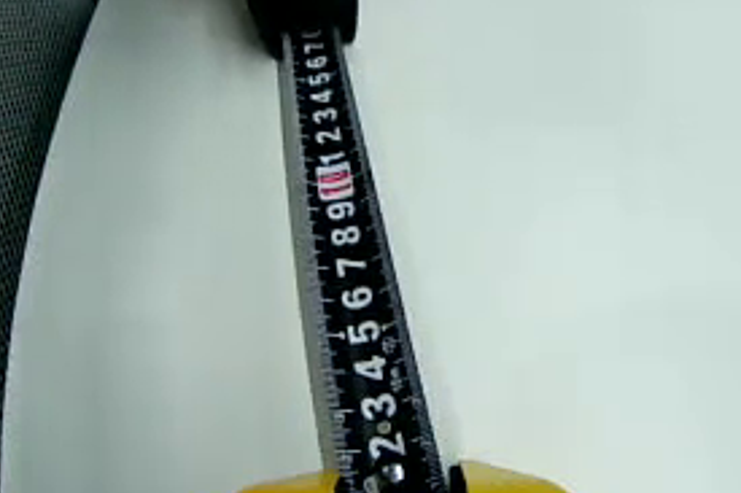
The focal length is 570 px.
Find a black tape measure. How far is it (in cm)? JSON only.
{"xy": [375, 424], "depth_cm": 13.0}
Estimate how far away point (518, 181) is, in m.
0.180
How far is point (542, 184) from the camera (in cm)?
17.9
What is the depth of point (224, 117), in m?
0.210
